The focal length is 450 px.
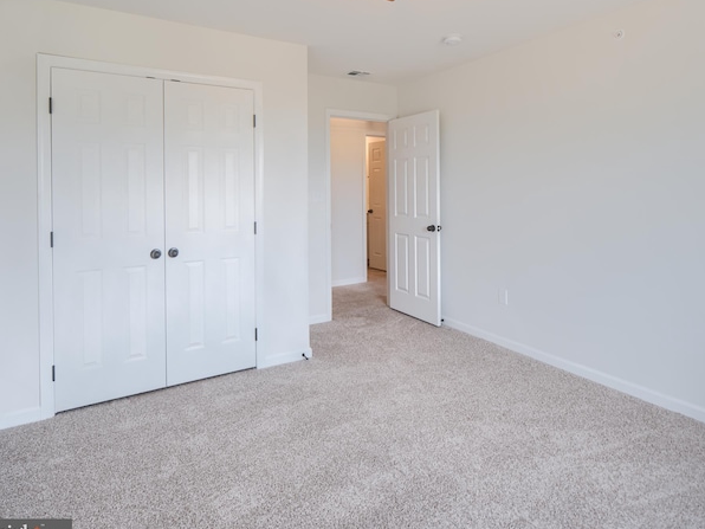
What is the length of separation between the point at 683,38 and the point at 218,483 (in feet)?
11.1

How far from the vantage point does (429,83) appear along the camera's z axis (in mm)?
4487

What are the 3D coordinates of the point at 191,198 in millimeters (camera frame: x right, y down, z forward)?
(-1084, -444, 3057)

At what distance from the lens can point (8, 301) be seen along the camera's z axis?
257 cm

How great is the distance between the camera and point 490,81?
12.5 ft

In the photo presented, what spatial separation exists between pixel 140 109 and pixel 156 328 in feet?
4.59

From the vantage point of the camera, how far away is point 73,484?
2.03m

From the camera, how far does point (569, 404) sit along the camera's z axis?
2770mm

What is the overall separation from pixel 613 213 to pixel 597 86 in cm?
85

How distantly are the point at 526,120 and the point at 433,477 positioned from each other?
2.75 m

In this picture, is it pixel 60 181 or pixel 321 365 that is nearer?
pixel 60 181

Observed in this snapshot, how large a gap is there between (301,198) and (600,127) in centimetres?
215

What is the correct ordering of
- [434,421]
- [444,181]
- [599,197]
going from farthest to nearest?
1. [444,181]
2. [599,197]
3. [434,421]

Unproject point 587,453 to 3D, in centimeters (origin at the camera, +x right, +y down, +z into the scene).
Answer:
(116, 94, 222)

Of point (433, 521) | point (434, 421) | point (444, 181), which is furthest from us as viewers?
point (444, 181)

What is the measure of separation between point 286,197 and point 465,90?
1.95 meters

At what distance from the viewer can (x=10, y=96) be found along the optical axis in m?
2.51

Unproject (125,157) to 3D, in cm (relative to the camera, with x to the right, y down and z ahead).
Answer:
(-140, -66, 282)

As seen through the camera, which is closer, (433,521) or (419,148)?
(433,521)

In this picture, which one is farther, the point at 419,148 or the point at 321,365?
the point at 419,148

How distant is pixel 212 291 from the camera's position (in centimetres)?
319

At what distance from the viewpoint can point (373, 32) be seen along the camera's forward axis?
3.23 m

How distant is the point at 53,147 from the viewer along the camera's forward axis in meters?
2.61
